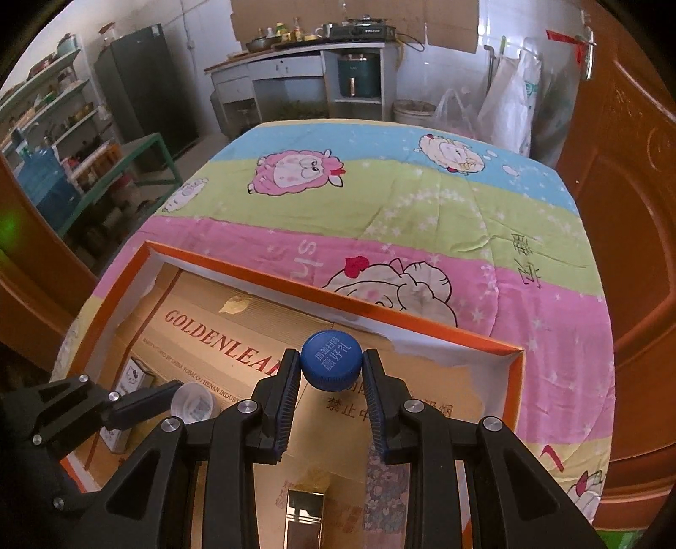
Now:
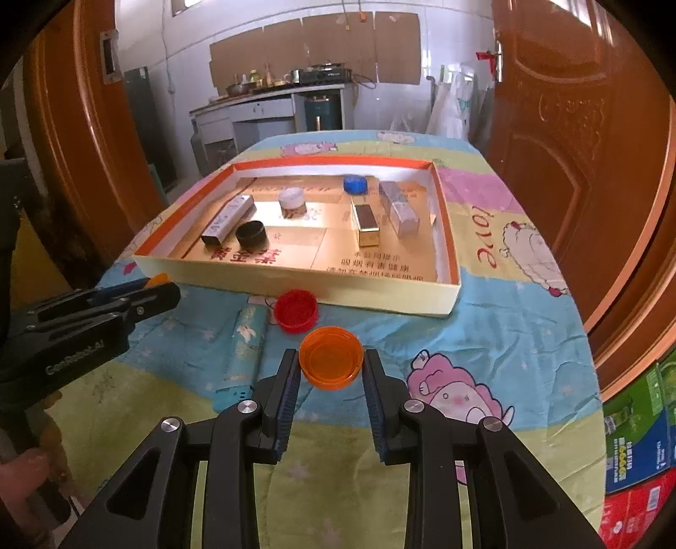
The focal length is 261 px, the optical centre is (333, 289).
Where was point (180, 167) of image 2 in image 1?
[202, 124]
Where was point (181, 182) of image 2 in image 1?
[202, 140]
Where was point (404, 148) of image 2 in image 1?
[465, 192]
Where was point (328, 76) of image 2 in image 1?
[365, 32]
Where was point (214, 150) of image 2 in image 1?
[234, 110]
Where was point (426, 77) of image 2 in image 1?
[483, 46]
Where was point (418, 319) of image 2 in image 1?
out of view
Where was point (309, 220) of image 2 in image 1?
hidden
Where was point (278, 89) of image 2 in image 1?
[305, 45]
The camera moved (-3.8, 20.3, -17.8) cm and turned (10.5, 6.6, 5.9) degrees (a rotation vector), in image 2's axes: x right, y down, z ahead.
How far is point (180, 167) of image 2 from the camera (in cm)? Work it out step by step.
In image 1: (202, 124)
Lens distortion: too large to triangulate
Estimated depth ≈ 231.8 cm
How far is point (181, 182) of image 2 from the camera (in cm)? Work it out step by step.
In image 1: (202, 140)
Lens distortion: too large to triangulate
Estimated depth ≈ 231.6 cm
